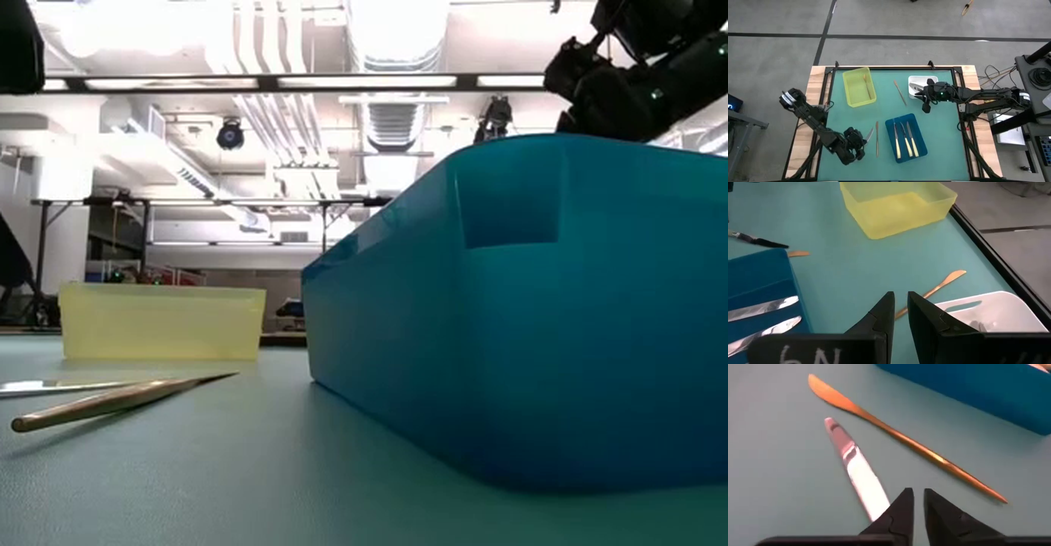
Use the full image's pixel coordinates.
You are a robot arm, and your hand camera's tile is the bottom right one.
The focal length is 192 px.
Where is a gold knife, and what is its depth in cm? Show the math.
Pixel: (906, 437)
Edges: (808, 380), (987, 495)
Size in the image = sqrt((987 - 808)**2 + (495 - 380)**2) = 213 px
Physical size ~ 19.9 cm
Depth = focal length * physical size / size in the image = 192 * 19.9 / 213 = 17.9 cm
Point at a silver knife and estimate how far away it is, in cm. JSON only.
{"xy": [852, 464], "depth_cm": 15.7}
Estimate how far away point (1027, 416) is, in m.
0.208
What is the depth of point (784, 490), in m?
0.138
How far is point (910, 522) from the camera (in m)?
0.067
